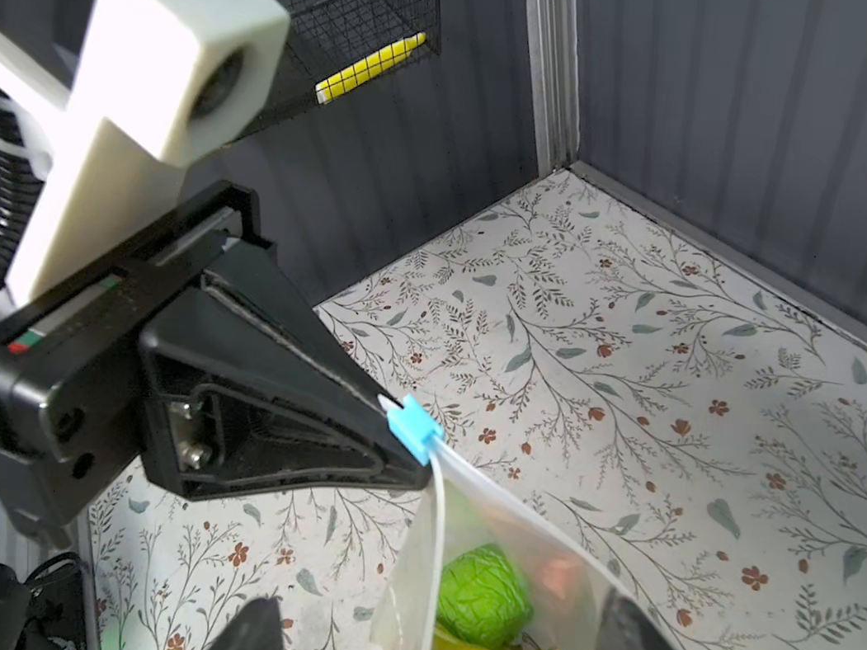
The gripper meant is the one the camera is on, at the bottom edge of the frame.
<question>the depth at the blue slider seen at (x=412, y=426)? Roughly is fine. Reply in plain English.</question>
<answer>Around 15 centimeters.</answer>
